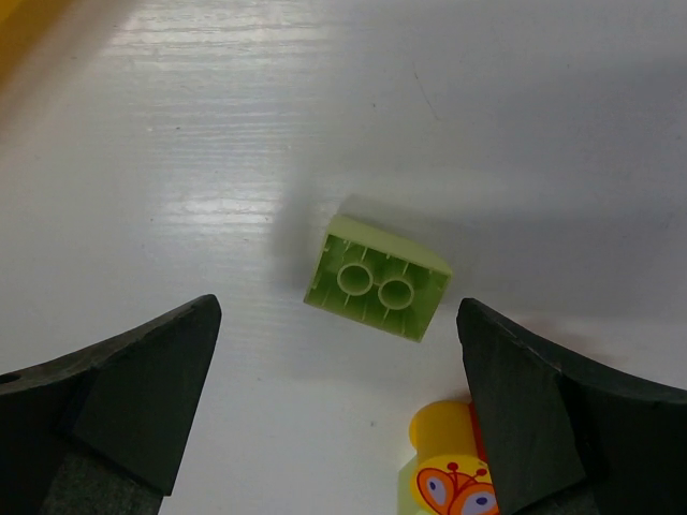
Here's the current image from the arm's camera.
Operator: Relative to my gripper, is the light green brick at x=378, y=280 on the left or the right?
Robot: right
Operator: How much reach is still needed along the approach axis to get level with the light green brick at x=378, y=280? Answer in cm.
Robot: 1.1 cm
